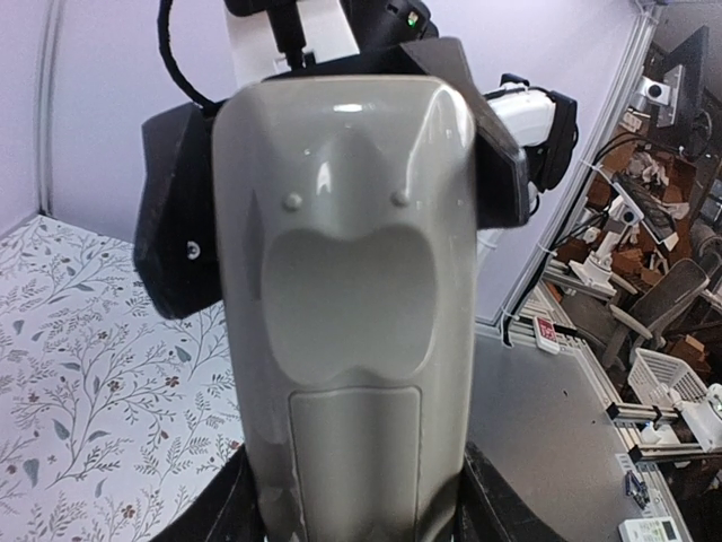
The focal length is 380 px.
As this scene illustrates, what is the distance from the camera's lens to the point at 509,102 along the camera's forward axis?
1.047ft

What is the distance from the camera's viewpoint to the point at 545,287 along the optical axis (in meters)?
1.057

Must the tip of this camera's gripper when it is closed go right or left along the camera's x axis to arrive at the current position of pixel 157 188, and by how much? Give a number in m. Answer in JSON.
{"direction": "left", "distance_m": 0.047}

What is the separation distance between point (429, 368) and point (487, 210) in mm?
36

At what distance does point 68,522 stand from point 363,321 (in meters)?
0.398

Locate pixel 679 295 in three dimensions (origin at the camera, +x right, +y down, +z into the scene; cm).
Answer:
(154.4, 14.5, 139.8)

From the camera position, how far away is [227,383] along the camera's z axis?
458 millimetres

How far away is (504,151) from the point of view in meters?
0.063

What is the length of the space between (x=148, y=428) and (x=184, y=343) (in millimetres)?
146

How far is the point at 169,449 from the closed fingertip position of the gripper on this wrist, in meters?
0.358

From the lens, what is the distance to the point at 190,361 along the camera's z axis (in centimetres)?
46.5

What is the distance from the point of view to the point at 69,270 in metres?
0.511

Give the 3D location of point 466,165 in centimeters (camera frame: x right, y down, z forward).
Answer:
(1.9, -1.7, 6.3)

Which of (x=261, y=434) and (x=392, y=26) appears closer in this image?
(x=261, y=434)

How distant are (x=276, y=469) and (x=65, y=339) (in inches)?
20.19

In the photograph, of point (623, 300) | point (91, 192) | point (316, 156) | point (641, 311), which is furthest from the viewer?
point (623, 300)

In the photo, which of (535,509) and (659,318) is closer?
(535,509)

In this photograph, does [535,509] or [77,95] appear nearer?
[535,509]

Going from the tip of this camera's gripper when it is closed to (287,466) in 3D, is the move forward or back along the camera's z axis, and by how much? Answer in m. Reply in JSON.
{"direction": "back", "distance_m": 0.031}

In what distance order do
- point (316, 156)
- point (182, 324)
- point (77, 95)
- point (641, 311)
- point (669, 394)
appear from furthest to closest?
point (641, 311) > point (669, 394) > point (77, 95) > point (182, 324) > point (316, 156)

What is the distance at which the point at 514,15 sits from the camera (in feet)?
1.646

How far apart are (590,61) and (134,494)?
2.914ft

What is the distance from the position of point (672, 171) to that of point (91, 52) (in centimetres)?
498.5

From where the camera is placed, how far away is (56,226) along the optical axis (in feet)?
1.936

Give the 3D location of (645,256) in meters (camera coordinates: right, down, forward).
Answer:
(3.304, -0.094, 3.573)

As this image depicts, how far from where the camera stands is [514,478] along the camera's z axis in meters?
0.445

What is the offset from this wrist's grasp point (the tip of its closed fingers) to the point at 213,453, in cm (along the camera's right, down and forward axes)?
(-15.8, 15.3, 27.4)
